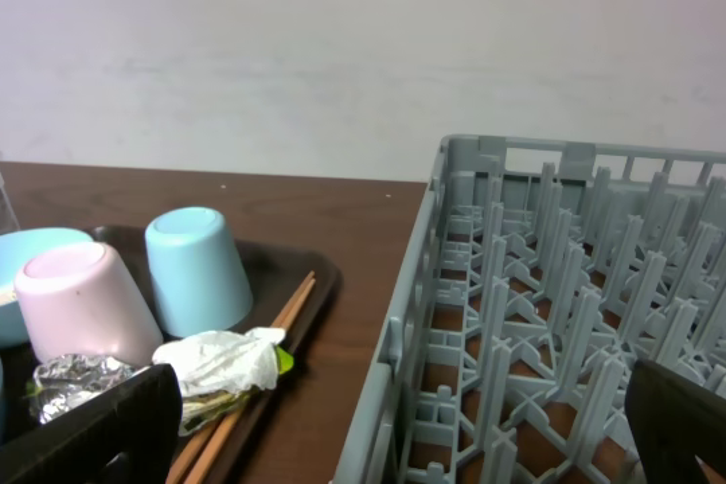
> From the fingertips, how far forward (along the gripper axis) is the large blue bowl at (7, 250)?
Still 24.2 centimetres.
> How much further along its pointing direction must the tool tip go to reach the level of the black tray at (278, 266)?
About 30.1 centimetres along the axis.
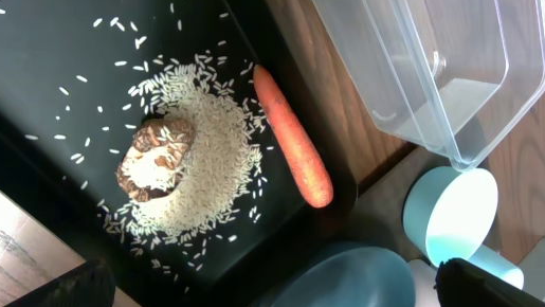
> From the fingertips, how far forward (along the gripper axis) is the black tray at (15, 54)?
Still 13.2 centimetres.
> How much further along its pointing direction must the tool tip go to reach the level of the large blue bowl at (349, 298)?
About 20.7 centimetres along the axis.
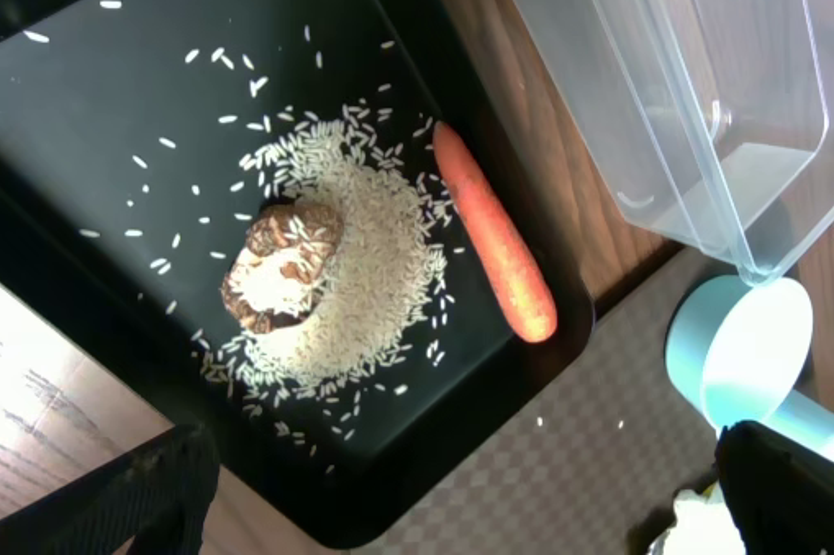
> From the fingertips, how far forward (along the gripper axis) is the carrot at (512, 270)?
Still 18.4 centimetres.
> How much further along its pointing direction must the tool tip go to reach the level of the black tray at (64, 105)?
About 13.2 centimetres along the axis.
